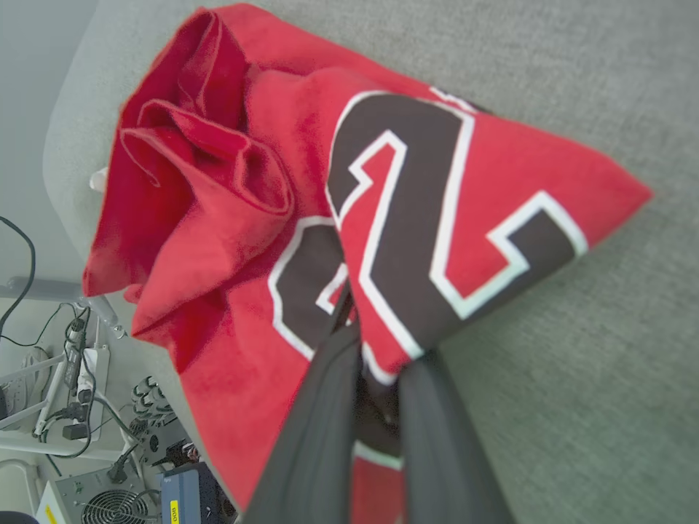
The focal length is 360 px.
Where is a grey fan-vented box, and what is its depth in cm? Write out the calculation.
Position in the image: (105, 503)
Endpoints: (43, 494), (137, 494)
Size in pixels = 137 − 43 = 94 px
True size ≈ 17.6 cm
Depth = focal length × true size ÷ size in pixels = 360 × 17.6 ÷ 94 = 67.4 cm
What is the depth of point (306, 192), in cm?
13.9
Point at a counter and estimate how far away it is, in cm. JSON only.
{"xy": [673, 327], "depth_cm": 8.9}
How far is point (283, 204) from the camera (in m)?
0.137
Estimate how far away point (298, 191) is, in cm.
14.0
